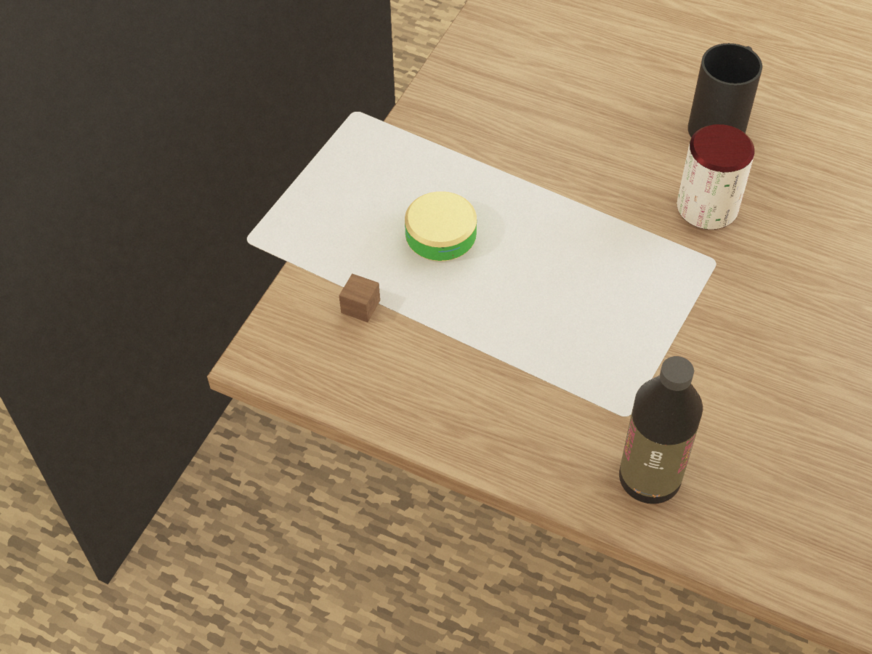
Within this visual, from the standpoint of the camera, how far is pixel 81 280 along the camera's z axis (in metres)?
1.803

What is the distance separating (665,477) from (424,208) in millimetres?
444

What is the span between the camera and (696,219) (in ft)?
5.037

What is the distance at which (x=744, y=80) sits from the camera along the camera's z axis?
159.9cm

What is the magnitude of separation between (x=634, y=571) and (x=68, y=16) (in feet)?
4.306

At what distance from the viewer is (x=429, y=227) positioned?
4.946 feet

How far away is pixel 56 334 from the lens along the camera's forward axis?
1.794 m

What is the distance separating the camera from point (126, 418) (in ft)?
6.817

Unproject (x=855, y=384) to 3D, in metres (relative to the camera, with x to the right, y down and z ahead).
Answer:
(0.461, 0.063, 1.419)

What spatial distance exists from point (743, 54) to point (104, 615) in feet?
4.593

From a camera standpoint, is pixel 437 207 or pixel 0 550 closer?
pixel 437 207

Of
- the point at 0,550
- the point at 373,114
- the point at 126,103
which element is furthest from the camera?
the point at 373,114

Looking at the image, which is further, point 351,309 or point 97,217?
point 97,217

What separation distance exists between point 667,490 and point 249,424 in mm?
1251

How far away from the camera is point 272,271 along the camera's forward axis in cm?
241.6

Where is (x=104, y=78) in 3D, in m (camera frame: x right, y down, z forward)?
(-0.431, -0.322, 1.680)

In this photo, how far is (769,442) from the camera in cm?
137.7

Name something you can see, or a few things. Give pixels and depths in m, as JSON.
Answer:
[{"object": "block", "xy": [360, 297], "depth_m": 1.451}]
